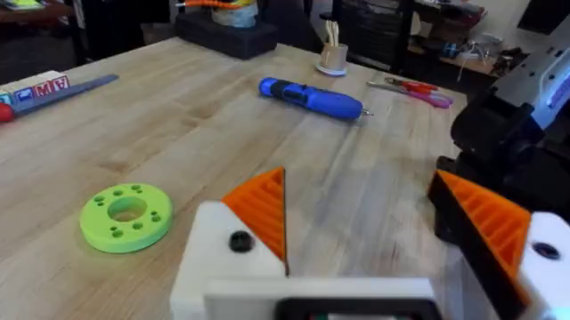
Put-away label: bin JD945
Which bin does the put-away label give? Bin JD945
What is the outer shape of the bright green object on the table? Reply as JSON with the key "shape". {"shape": "round"}
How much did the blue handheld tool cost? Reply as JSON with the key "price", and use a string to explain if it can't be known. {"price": "can't tell from the photo"}
What's the depth of the blue-handled screwdriver at (x=311, y=98) in this frame? (Unit: mm) Answer in a sentence. Its depth is about 612 millimetres.
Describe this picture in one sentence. A gripper with white and orange ribbed fingers is held over a wooden table with a bright green disc, a blue handheld tool and other small items on it.
What's the depth of the spot at (x=24, y=126) in this frame? (Unit: mm) Tell me briefly. Around 464 millimetres.
